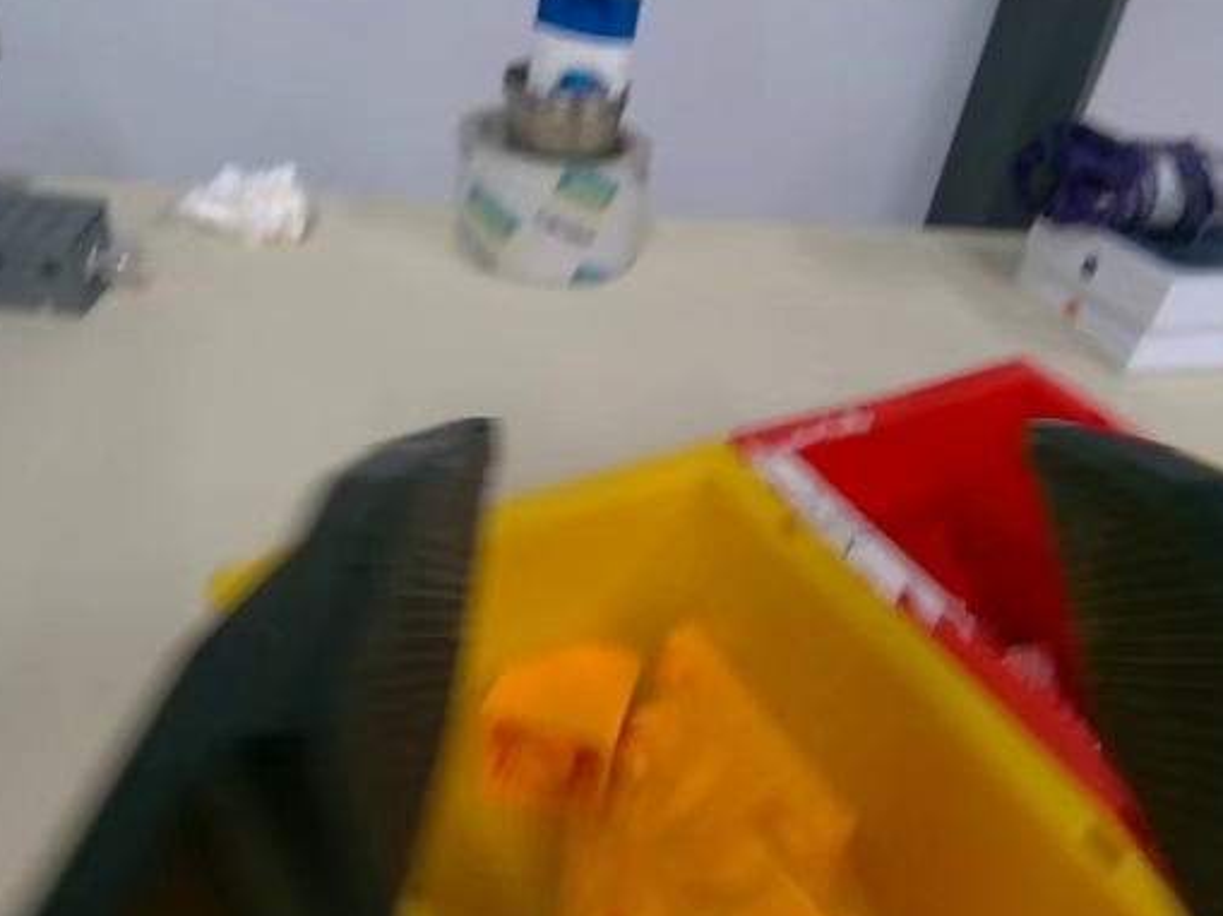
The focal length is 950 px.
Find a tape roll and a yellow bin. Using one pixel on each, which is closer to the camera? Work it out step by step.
Tape roll: pixel (544, 222), depth ~ 43.9 cm
Yellow bin: pixel (919, 727), depth ~ 19.0 cm
Compare the depths: 19.0 < 43.9
Closer: yellow bin
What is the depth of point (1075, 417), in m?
0.28
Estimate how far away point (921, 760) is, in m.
0.19
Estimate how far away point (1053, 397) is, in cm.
29.0
